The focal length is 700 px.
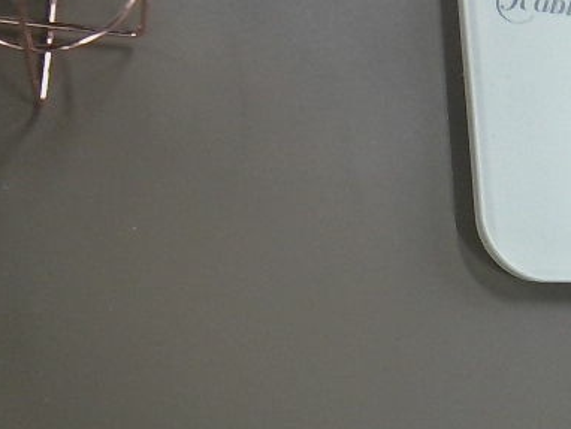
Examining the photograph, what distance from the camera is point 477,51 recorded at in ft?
1.344

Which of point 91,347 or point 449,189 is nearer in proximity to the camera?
point 91,347

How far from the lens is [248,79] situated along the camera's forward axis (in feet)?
1.217

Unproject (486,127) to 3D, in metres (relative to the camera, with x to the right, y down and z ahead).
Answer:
(0.113, -0.049, 0.397)

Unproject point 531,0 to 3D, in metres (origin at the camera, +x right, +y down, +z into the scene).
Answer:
(0.149, -0.129, 0.430)

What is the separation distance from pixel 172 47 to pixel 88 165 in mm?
78

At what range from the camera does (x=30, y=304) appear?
0.313 metres

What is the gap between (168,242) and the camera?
0.337m

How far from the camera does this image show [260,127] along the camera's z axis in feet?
1.198

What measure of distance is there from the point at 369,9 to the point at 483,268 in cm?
15.9

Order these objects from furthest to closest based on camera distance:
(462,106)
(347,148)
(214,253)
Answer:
(462,106) → (347,148) → (214,253)

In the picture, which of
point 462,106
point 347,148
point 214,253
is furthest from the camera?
point 462,106

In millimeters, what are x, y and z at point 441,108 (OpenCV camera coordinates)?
(88, -59, 395)

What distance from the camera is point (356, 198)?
368mm

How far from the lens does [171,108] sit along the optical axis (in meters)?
0.356

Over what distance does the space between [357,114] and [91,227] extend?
0.505 ft

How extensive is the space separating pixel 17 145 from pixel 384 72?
199 mm

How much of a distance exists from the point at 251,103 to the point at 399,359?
0.152 m

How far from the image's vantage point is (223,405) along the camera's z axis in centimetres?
32.2

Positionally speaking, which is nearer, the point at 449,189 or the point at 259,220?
the point at 259,220

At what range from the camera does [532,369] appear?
0.365m

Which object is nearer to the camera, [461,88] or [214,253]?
[214,253]

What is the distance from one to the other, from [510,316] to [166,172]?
195 millimetres
